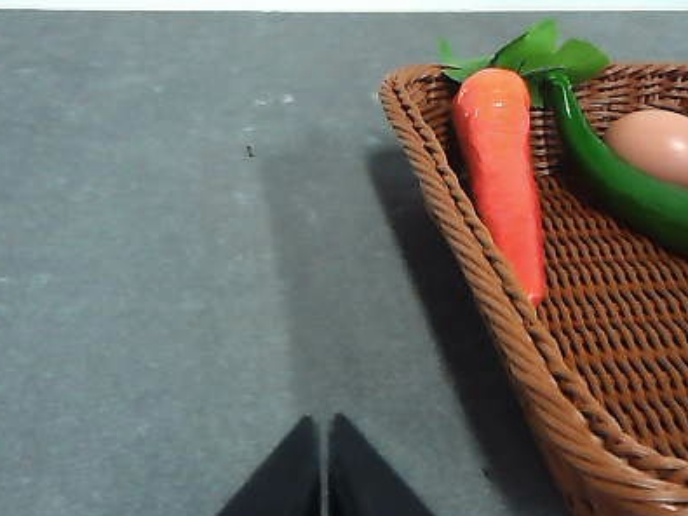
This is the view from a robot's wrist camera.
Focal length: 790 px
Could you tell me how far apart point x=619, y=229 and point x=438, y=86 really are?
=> 4.7 inches.
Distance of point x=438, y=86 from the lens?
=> 16.6 inches.
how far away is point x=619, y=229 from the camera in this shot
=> 15.5 inches.
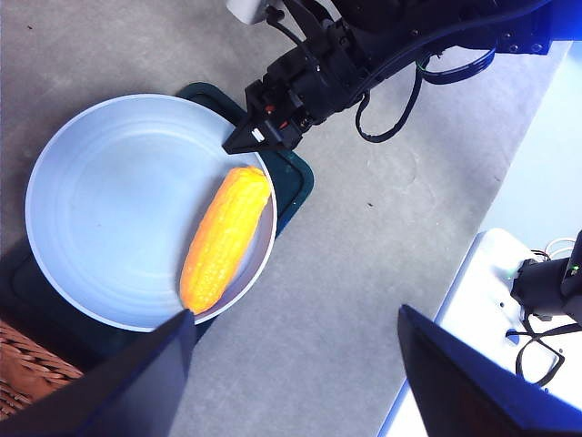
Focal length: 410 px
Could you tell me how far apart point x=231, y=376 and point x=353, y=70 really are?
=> 10.9 inches.
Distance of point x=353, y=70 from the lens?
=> 11.6 inches.
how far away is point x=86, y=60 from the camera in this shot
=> 15.9 inches.
